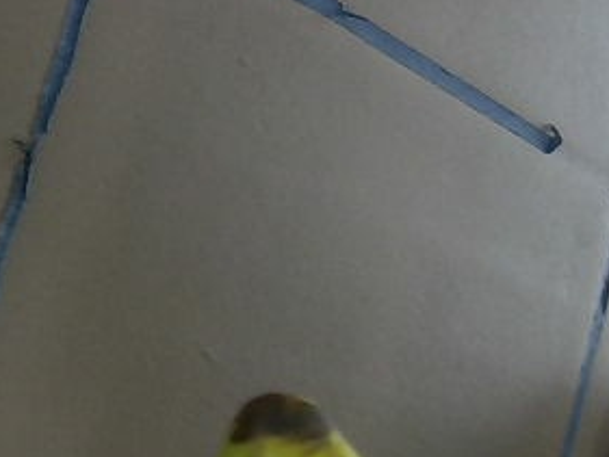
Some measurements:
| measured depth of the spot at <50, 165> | 36.9 cm |
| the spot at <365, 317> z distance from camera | 49.1 cm |
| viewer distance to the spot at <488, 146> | 54.1 cm |
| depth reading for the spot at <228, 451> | 17.3 cm |
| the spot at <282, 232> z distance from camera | 45.0 cm |
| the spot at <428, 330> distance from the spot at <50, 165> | 23.3 cm |
